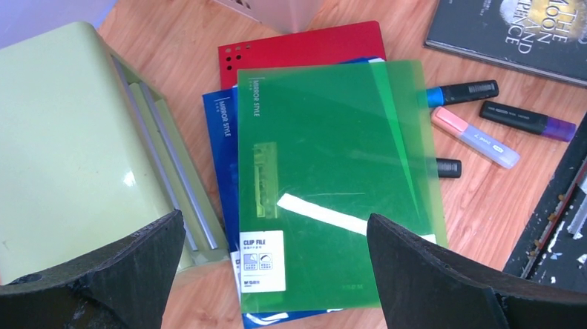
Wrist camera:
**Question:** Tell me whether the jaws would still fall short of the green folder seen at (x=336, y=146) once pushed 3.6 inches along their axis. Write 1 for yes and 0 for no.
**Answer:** 1

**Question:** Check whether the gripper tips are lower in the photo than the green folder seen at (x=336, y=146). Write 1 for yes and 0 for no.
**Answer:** 1

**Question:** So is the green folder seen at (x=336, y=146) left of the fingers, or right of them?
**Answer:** right

